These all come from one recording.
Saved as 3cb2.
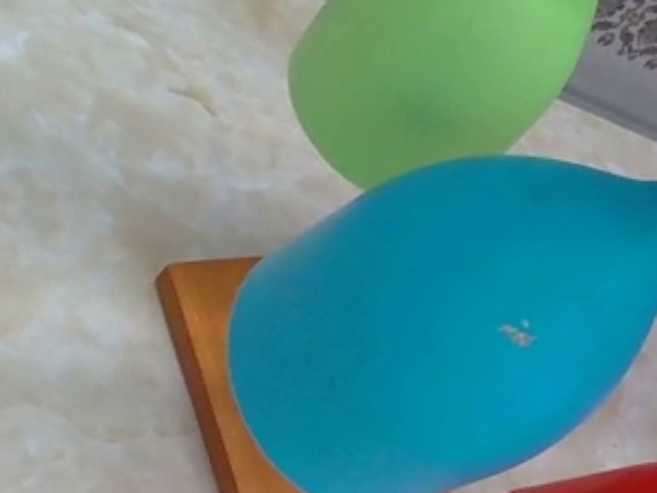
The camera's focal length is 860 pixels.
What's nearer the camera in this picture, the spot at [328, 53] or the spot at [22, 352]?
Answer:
The spot at [328, 53].
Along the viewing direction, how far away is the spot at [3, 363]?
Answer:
38.1 centimetres.
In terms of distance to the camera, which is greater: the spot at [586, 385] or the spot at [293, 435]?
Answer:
The spot at [293, 435].
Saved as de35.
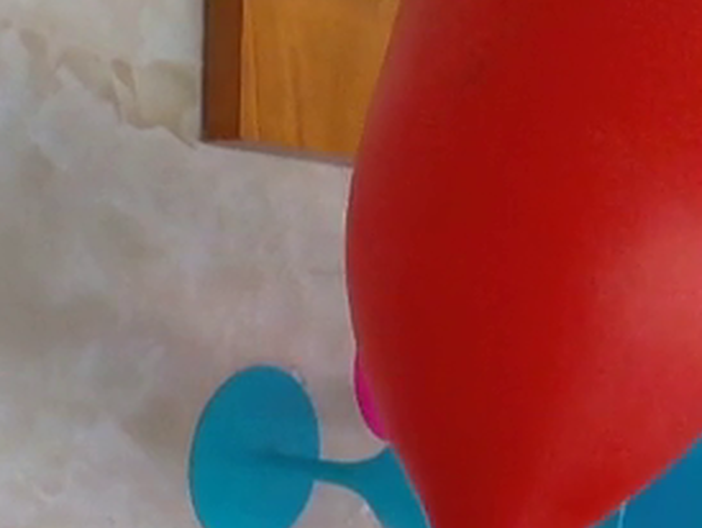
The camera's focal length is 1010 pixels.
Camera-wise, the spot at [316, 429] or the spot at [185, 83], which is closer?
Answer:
The spot at [185, 83].
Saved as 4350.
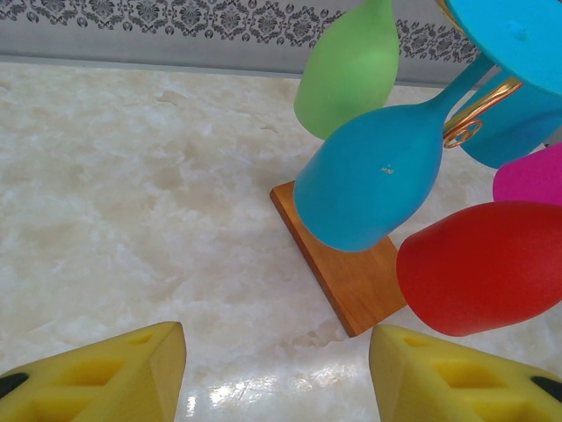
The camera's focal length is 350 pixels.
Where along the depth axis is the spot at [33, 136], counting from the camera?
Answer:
43.3 centimetres.
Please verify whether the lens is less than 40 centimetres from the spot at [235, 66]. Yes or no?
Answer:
No.
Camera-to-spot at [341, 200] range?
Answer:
21.9 centimetres.
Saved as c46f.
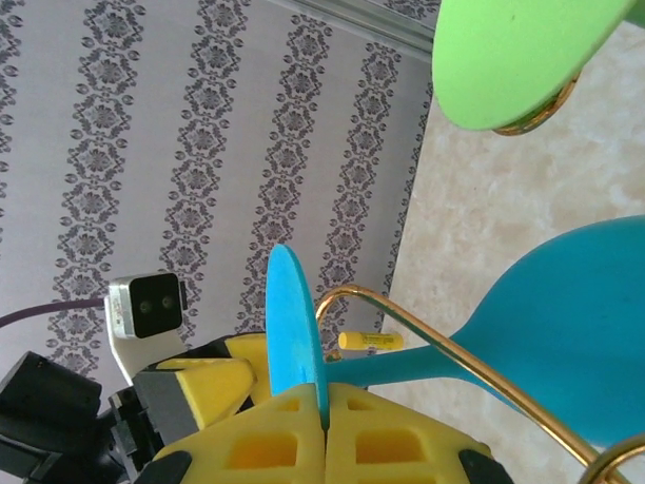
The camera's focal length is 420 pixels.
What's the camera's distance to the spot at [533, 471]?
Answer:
42.6 centimetres.
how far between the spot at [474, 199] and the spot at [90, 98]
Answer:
53.5 centimetres.
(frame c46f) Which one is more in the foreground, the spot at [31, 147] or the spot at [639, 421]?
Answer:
The spot at [639, 421].
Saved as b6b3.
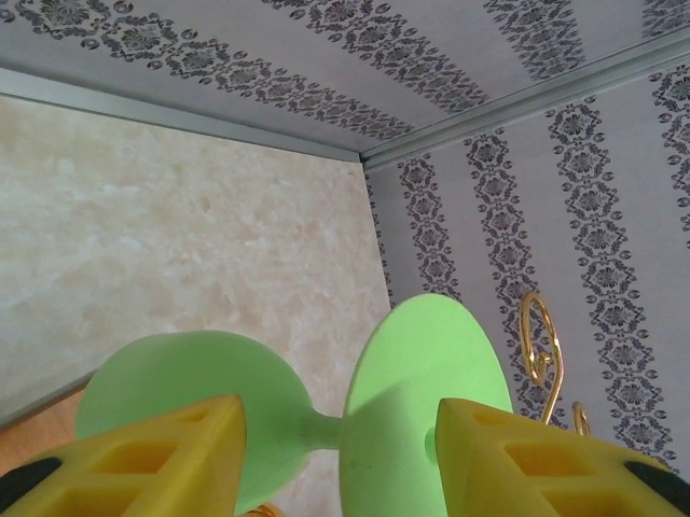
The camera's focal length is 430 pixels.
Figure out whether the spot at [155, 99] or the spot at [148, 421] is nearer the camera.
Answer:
The spot at [148, 421].
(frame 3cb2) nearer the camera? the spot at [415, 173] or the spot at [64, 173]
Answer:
The spot at [415, 173].
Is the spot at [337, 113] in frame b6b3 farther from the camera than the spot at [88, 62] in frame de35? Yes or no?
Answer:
Yes.
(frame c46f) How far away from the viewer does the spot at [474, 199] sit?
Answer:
55.9 centimetres.
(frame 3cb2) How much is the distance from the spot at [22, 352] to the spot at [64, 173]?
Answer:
9.6 centimetres.
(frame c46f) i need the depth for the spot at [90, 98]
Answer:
55.3 centimetres.
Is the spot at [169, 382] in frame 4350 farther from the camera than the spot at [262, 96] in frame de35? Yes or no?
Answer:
No.
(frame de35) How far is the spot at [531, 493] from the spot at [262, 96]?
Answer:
24.6 centimetres.
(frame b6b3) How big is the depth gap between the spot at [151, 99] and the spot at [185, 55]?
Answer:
6.1 centimetres.
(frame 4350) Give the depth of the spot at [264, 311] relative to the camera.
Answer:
40.4 centimetres.
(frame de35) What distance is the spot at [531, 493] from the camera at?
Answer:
15.1 centimetres.
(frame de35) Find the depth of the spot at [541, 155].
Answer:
15.7 centimetres.
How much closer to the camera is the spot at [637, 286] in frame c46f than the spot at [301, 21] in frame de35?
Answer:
27.2 centimetres.
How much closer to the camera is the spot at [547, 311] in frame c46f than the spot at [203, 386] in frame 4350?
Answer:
23.2 centimetres.
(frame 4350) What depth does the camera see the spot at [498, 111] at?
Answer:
30.9 centimetres.
